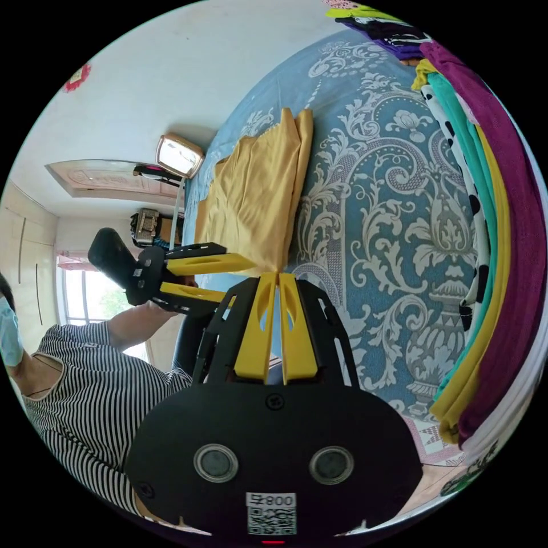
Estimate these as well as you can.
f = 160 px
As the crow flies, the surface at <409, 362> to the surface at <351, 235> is 18 cm.
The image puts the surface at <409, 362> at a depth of 13 cm.
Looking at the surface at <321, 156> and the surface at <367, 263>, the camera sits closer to the surface at <367, 263>.
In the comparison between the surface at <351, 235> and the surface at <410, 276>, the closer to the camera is the surface at <410, 276>.
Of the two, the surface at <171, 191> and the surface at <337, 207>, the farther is the surface at <171, 191>.
